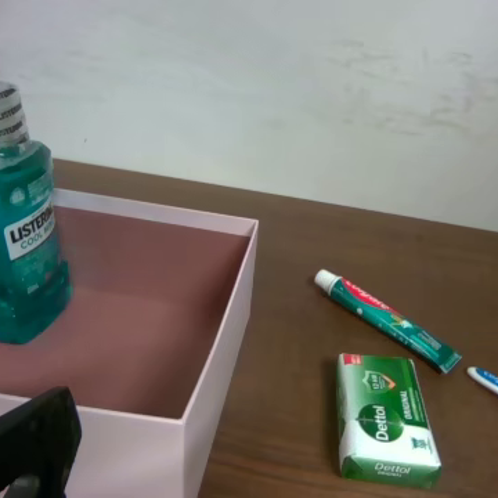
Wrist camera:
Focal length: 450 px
Operator: Where is the mouthwash bottle at (0, 181) left-right relative to the gripper fingers, and how far?
A: 0.176 m right
B: 0.176 m left
Robot: B
Operator: How far must the end effector move forward until its tips are level with the mouthwash bottle at (0, 181)?
A: 0.185 m
B: 0.368 m
Robot: A
